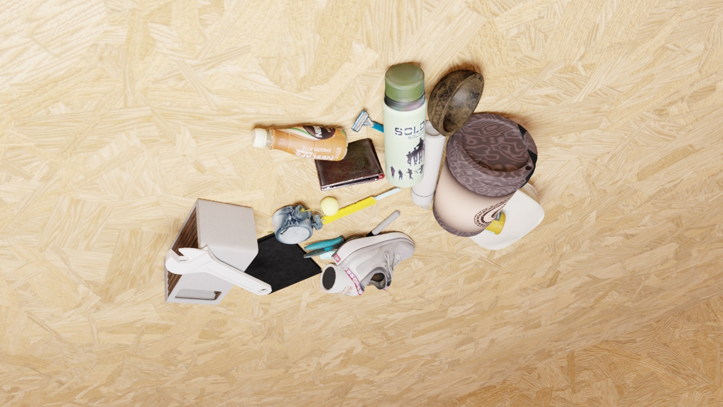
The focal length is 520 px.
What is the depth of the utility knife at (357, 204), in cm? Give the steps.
Edges: (321, 221), (400, 188)
Actual size parallel to the image plane ≈ 19.1 cm
Apparent size = sqrt((400 - 321)^2 + (221 - 188)^2) = 86 px
Depth = focal length * actual size / apparent size = 520 * 19.1 / 86 = 115.5 cm
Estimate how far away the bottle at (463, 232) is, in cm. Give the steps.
Edges: (434, 217), (502, 216)
Actual size parallel to the image plane ≈ 15.5 cm
Apparent size = sqrt((502 - 434)^2 + (217 - 216)^2) = 68 px
Depth = focal length * actual size / apparent size = 520 * 15.5 / 68 = 118.5 cm
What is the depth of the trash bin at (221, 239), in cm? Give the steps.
Edges: (209, 200), (209, 304)
Actual size parallel to the image plane ≈ 22.0 cm
Apparent size = 304 - 200 = 104 px
Depth = focal length * actual size / apparent size = 520 * 22.0 / 104 = 110.0 cm
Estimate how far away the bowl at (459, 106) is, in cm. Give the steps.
Edges: (475, 71), (440, 134)
Actual size parallel to the image plane ≈ 12.6 cm
Apparent size = sqrt((475 - 440)^2 + (134 - 71)^2) = 72 px
Depth = focal length * actual size / apparent size = 520 * 12.6 / 72 = 91.0 cm
